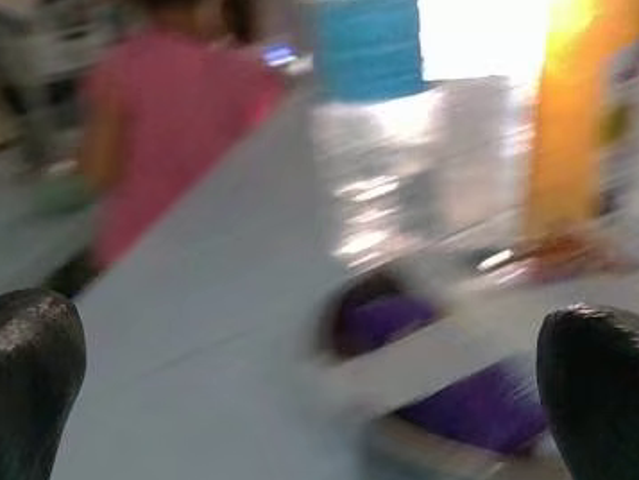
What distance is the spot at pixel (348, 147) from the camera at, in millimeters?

approx. 390 mm

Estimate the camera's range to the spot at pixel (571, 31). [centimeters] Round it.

approx. 34 cm

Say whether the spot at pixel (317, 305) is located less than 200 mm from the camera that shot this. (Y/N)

N

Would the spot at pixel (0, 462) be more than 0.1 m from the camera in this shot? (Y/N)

N

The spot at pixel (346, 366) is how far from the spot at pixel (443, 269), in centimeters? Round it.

approx. 8 cm

